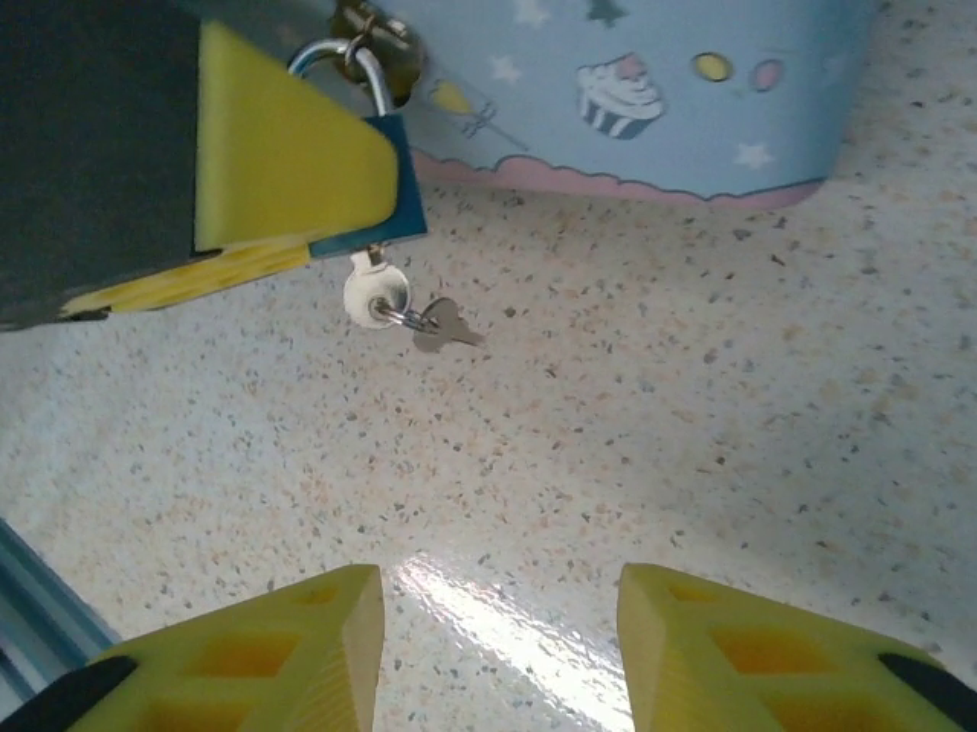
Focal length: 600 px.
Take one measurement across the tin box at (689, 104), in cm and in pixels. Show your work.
Physical size ≈ 8.9 cm
Endpoints: (406, 104), (851, 104)
Apparent size = 851 − 406 = 445 px
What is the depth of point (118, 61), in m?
0.086
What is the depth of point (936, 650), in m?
0.131
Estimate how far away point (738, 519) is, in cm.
15.3
